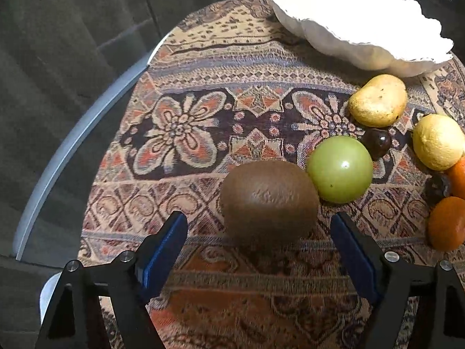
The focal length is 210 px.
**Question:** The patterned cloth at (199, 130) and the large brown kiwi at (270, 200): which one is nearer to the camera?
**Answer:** The large brown kiwi.

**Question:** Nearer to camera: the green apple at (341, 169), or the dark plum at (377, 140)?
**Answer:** The green apple.

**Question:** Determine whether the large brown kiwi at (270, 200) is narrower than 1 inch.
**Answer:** No.

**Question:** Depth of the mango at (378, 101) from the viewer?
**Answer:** 6.6 inches.

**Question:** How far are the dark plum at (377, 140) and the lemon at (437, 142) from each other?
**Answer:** 2.4 inches.

